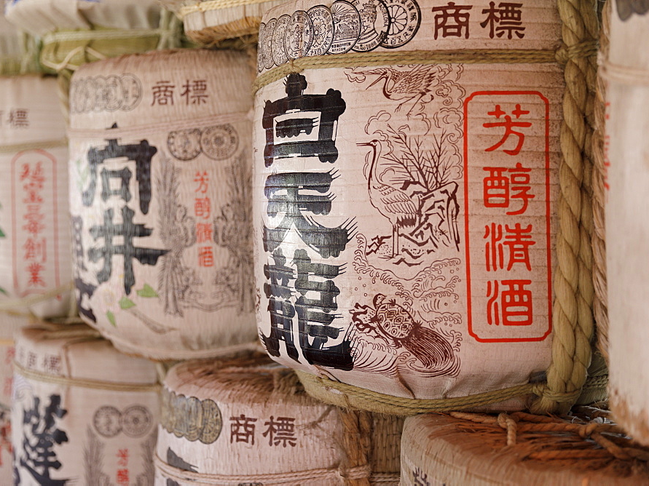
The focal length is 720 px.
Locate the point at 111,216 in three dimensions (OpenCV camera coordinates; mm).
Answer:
(-310, -39, 1046)

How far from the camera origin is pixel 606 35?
23.8 inches

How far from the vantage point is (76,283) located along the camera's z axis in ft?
3.72

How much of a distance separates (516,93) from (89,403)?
0.85 metres

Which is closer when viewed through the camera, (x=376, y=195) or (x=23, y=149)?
(x=376, y=195)

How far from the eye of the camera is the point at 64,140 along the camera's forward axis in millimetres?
1297

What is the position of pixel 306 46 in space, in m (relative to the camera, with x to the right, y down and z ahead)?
(-0.02, -0.21, 0.76)

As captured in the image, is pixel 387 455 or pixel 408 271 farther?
pixel 387 455

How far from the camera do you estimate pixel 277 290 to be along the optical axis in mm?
789

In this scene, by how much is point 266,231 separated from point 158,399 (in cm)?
51

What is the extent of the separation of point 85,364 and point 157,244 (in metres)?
0.30

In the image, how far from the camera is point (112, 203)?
104cm

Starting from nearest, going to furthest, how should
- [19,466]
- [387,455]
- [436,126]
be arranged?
[436,126], [387,455], [19,466]

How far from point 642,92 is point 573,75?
0.18 metres

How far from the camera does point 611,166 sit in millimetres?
558

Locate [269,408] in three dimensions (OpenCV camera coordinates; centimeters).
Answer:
(-7, 21, 90)

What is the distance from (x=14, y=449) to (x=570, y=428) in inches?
39.1

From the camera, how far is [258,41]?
0.87 m

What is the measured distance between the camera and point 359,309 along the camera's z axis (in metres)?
0.71

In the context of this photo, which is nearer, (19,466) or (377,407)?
(377,407)

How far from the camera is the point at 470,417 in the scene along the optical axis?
28.8 inches

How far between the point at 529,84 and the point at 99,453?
895 millimetres

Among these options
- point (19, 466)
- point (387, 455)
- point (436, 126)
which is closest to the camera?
point (436, 126)
